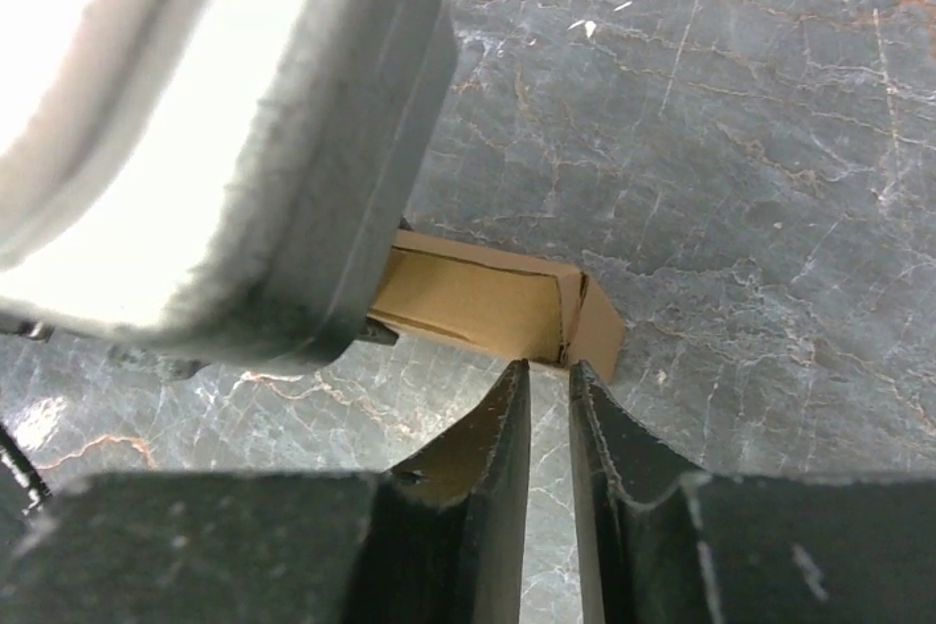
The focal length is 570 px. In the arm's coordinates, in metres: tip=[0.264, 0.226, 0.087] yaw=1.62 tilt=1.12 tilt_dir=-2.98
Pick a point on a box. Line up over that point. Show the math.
Box: at (509, 305)
Where the gripper would land: (548, 372)
Gap right in the image: about -0.009 m
Gap up in the image: about 0.016 m
Image right, in the arm's axes = (cos(yaw), sin(yaw)) = (cos(1.62), sin(1.62)) = (-0.049, 0.999)
Image up, in the arm's axes = (-sin(yaw), cos(yaw)) = (-0.999, -0.049)
Move = gap right * image right + gap up * image up = -0.009 * (-0.049, 0.999) + 0.016 * (-0.999, -0.049) = (-0.016, -0.010) m
New position = tip + move = (0.264, 0.226) + (-0.016, -0.010) = (0.248, 0.216) m
Distance to move = sqrt((-0.016)^2 + (-0.010)^2) = 0.019 m
Lined up before moving (within 0.02 m)? 0.019 < 0.02, so yes
